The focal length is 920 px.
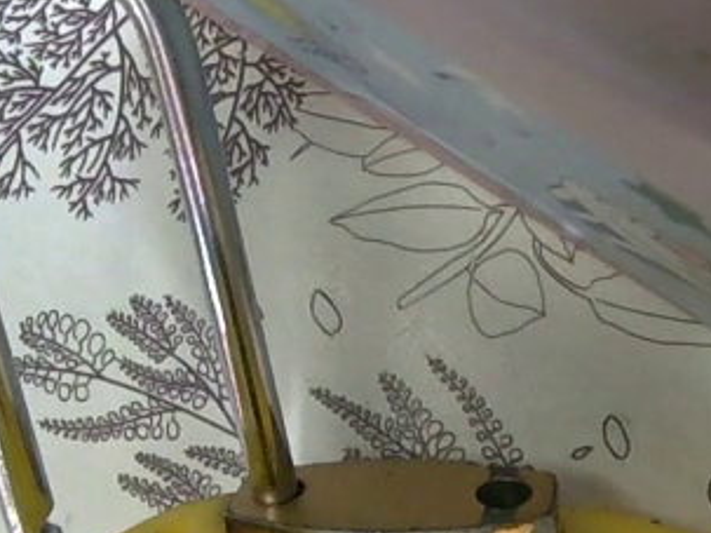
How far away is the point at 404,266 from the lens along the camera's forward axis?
0.343ft

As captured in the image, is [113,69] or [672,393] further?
[113,69]

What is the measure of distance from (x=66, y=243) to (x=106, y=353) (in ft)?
0.049

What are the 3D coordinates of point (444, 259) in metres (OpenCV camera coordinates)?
(0.010, -0.001, 0.103)

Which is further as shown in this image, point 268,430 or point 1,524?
point 1,524

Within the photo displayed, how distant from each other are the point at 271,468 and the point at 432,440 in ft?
0.065

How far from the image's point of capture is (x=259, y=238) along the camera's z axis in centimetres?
10.9

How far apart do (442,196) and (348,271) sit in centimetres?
1.4

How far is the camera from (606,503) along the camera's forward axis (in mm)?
96

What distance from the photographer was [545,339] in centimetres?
10.0

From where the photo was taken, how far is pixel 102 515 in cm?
11.0

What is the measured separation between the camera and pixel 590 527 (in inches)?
3.44

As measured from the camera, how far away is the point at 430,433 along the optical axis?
0.102 m

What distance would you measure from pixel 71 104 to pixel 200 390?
0.133 feet

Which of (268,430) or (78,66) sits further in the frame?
(78,66)

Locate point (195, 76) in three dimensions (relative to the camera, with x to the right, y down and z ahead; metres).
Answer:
(-0.014, -0.017, 0.080)

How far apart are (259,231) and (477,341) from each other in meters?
0.029

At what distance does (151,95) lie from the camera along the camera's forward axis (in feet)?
0.377

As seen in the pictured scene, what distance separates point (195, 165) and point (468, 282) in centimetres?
3.5

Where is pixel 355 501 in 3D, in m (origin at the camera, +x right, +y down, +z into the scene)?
(0.000, 0.022, 0.090)

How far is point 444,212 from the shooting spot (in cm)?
10.4
